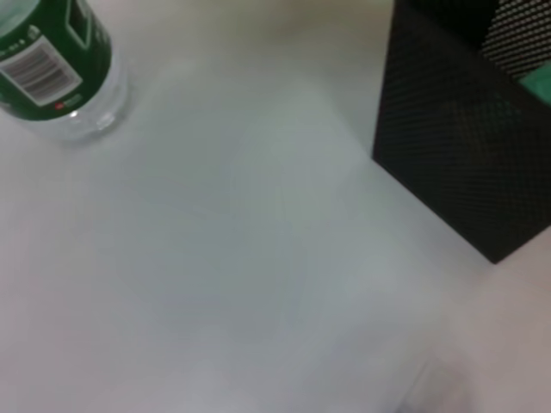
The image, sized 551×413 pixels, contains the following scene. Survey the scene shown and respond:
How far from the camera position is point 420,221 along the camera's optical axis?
0.736ft

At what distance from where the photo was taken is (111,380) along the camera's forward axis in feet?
0.712

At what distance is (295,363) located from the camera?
0.692ft

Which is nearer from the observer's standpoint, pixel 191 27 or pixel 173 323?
pixel 173 323

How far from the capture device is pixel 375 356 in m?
0.208

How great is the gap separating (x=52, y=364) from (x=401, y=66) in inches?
7.21

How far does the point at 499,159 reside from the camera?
0.526 ft

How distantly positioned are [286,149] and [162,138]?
0.060 m

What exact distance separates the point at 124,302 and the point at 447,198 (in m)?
0.142

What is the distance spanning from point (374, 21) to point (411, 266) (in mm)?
123

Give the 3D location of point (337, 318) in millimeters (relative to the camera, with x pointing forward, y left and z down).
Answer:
(215, -23, 46)

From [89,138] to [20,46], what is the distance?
7.2cm

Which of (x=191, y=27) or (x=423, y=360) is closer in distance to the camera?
(x=423, y=360)

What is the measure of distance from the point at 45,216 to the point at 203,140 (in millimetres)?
81

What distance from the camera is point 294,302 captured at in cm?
21.9

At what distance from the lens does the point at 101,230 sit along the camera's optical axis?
0.785ft

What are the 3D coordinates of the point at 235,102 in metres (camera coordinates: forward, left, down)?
(0.253, 0.022, -0.051)

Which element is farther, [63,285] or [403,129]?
[63,285]

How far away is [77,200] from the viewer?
0.245m

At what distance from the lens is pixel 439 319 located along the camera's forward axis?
21.0 centimetres

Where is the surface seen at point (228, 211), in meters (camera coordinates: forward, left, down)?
(0.236, 0.024, 0.002)
